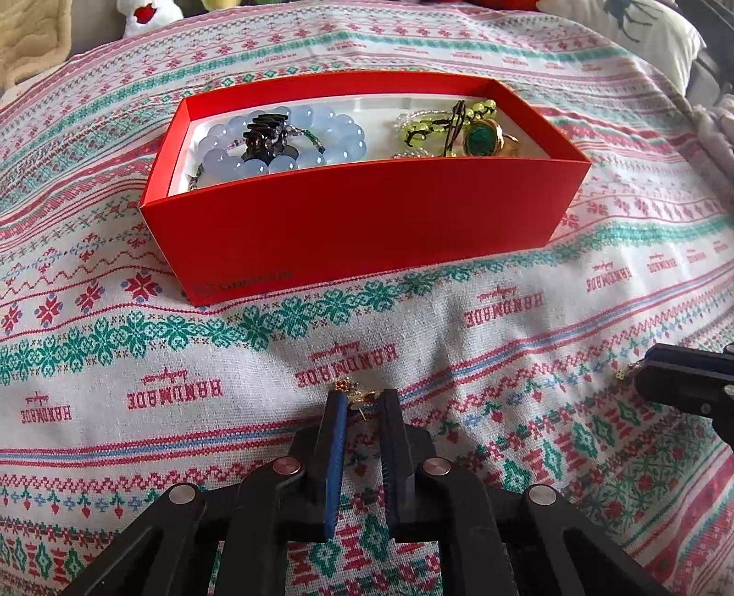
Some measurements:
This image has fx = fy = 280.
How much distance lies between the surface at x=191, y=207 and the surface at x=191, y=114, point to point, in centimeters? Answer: 9.1 cm
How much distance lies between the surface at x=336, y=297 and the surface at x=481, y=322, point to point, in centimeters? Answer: 6.0 cm
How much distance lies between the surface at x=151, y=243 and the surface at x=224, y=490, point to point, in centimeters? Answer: 12.2 cm
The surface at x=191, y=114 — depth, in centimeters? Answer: 13.7 cm
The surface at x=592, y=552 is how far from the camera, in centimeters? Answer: 4.4 cm
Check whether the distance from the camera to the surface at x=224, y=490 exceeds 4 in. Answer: no
